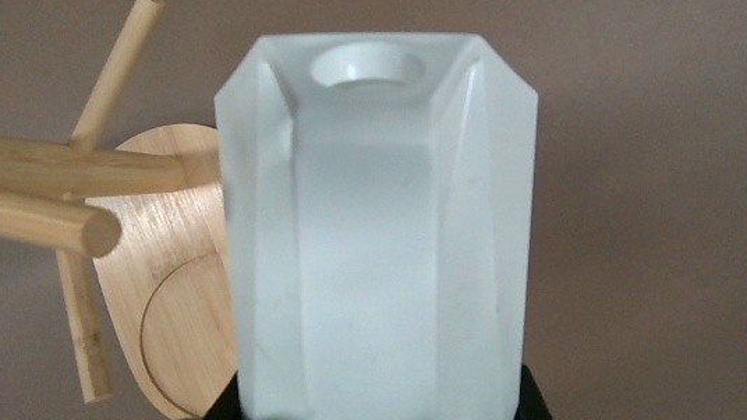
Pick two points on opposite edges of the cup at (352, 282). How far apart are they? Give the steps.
Actual size ≈ 6.3 cm
Edges: (232, 282), (526, 282)
Size in the image = 526 − 232 = 294 px
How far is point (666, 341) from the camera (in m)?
0.416
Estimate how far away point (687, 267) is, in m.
0.415
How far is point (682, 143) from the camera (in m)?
0.411
